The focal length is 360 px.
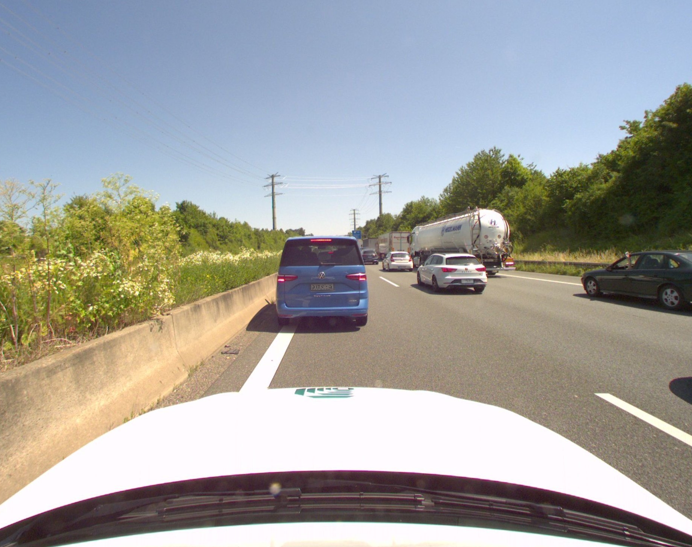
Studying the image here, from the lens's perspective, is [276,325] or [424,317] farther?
[424,317]

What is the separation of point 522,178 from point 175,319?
53123 millimetres

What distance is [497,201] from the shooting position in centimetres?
4643

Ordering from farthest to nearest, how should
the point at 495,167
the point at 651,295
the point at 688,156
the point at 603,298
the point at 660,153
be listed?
the point at 495,167
the point at 660,153
the point at 688,156
the point at 603,298
the point at 651,295

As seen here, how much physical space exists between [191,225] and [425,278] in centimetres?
5813

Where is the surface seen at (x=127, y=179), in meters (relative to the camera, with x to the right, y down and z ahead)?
(-2.71, -1.15, 4.22)

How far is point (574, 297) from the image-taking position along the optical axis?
11874mm

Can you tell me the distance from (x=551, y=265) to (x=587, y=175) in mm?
11674

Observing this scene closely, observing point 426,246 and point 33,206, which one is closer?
point 33,206

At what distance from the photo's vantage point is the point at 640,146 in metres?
26.2

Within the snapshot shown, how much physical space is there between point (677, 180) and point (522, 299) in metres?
19.2

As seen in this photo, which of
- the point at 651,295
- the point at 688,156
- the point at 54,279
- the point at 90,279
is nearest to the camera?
the point at 54,279

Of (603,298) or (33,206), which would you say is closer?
(33,206)

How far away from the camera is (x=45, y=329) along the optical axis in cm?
297

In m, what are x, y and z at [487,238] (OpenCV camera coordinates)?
(7.48, -1.91, 19.99)

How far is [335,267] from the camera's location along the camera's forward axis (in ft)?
23.3

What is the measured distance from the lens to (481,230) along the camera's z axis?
20.0m

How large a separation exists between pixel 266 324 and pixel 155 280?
125 inches

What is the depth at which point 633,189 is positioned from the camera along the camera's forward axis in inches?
1082

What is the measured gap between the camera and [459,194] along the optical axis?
5941 centimetres

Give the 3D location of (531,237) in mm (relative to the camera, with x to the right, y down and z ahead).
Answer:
(18983, -3745, 39092)

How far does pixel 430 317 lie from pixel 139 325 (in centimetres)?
627

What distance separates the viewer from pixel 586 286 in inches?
482
